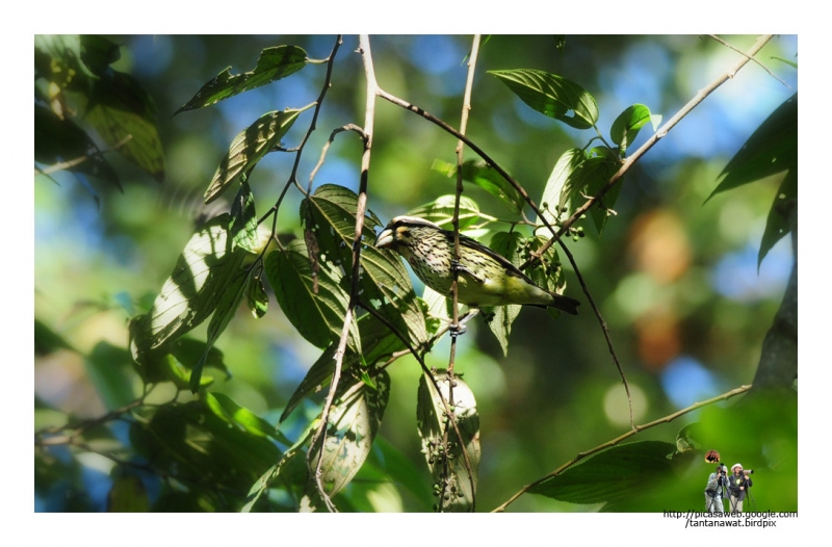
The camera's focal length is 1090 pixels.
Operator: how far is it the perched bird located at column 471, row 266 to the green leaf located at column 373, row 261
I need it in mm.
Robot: 125
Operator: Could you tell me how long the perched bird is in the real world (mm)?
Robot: 209
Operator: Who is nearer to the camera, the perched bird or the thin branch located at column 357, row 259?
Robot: thin branch
